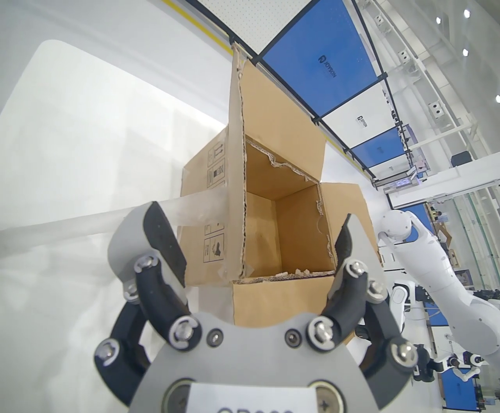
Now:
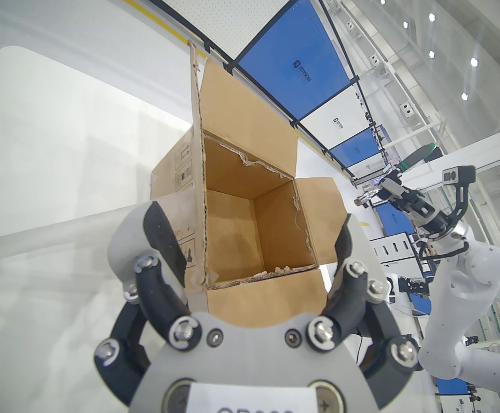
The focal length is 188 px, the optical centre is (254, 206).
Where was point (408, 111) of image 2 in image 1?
[438, 111]
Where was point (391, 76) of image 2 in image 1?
[421, 73]
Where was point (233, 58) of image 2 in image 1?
[258, 52]
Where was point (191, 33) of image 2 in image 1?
[218, 28]
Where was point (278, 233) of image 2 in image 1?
[299, 234]
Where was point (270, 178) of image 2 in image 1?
[296, 179]
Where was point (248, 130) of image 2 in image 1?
[278, 131]
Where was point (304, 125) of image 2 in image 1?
[326, 122]
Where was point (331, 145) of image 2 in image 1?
[353, 144]
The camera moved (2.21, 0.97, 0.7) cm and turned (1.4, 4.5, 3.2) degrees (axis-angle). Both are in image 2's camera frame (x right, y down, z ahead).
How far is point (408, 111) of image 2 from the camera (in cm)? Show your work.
In image 1: (438, 111)
Lens distortion: too large to triangulate
Depth by eye ≈ 564.0 cm
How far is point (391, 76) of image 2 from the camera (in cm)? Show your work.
In image 1: (421, 73)
Lens distortion: too large to triangulate
Depth by eye ≈ 521.4 cm
